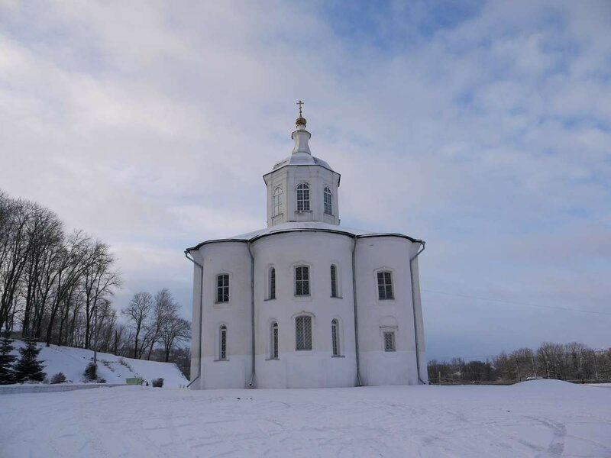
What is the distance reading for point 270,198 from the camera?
2770cm

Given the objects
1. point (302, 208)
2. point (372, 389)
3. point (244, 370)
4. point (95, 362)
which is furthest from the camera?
point (95, 362)

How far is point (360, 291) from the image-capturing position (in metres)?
23.1

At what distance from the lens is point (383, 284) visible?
2323cm

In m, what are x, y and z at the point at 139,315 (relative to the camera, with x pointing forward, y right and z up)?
(61.16, -21.12, -11.02)

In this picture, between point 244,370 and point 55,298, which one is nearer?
point 244,370

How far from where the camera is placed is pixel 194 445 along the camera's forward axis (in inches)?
301

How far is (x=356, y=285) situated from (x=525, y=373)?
133 feet

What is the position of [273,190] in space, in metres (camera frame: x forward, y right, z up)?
(27.66, -1.87, 2.22)

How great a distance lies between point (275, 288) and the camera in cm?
2195

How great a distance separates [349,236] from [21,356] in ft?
77.6

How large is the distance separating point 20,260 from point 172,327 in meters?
29.6

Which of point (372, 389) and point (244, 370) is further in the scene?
point (244, 370)

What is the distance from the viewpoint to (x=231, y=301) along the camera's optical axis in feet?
75.4

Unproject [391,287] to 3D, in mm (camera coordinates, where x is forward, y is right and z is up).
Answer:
(23141, 4134, -2811)

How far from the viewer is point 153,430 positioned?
353 inches

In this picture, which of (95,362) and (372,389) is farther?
(95,362)

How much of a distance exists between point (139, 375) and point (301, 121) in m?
26.7

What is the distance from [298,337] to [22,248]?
2581cm

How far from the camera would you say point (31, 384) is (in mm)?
24000

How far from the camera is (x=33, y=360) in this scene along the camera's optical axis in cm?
2739

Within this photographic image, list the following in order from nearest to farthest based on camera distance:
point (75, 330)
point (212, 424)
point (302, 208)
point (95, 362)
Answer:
point (212, 424)
point (302, 208)
point (95, 362)
point (75, 330)

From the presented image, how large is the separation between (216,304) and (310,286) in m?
4.90
